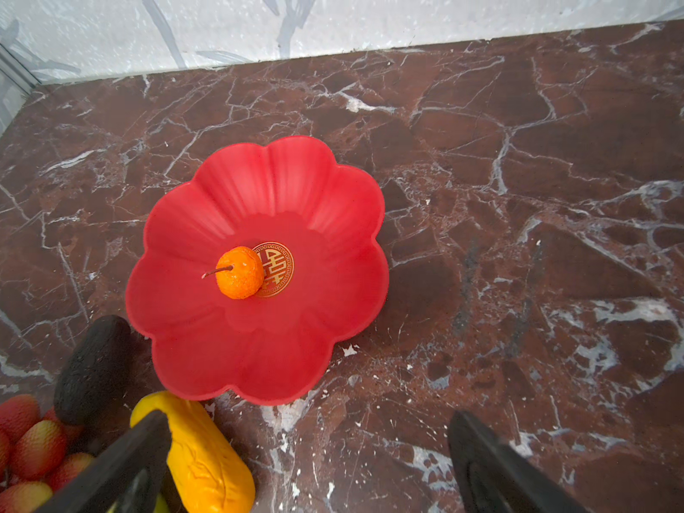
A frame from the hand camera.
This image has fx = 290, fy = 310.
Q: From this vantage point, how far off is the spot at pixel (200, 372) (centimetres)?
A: 23.3
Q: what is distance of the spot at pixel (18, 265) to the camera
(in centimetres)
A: 34.8
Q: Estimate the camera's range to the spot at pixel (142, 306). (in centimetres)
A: 25.5
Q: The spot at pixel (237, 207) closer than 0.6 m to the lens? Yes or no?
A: Yes.
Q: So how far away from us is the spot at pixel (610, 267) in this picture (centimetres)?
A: 27.6
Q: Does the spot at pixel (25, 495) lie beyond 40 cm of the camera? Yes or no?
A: No.
